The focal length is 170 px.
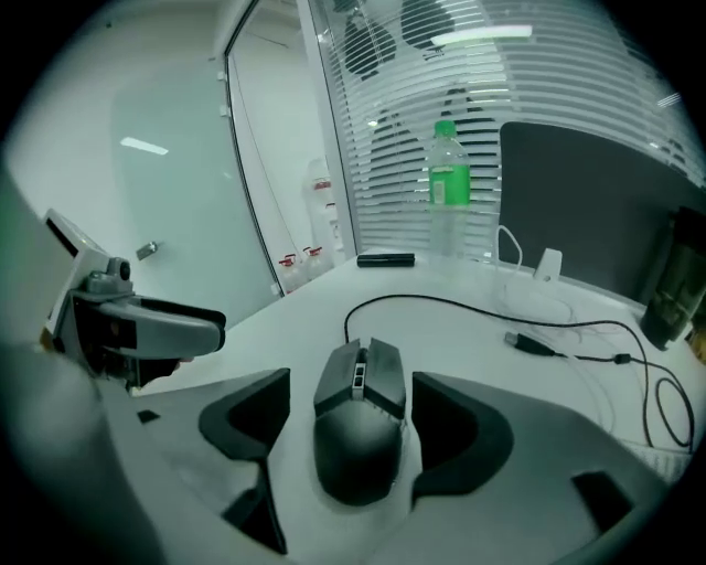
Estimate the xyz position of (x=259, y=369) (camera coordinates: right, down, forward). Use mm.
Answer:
(-104, 90, 161)

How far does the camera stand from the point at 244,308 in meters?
1.116

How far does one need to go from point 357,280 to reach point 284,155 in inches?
63.74

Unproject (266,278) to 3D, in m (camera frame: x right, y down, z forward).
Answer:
(-0.661, -0.074, 1.187)

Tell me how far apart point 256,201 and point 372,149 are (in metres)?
1.073

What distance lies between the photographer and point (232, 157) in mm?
774

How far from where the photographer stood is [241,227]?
975mm

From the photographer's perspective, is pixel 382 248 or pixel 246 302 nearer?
pixel 382 248

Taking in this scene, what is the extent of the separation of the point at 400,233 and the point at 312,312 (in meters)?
0.299

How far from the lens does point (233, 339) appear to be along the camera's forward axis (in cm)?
21.0

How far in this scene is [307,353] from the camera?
0.173 metres

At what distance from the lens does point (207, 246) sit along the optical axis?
86.6cm

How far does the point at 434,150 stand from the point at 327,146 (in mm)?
334

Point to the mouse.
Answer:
(359, 425)

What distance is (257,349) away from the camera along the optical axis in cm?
18.8

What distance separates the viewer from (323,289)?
0.953ft

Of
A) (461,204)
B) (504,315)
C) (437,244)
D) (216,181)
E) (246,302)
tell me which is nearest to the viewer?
(504,315)

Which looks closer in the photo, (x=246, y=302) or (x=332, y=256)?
(x=246, y=302)
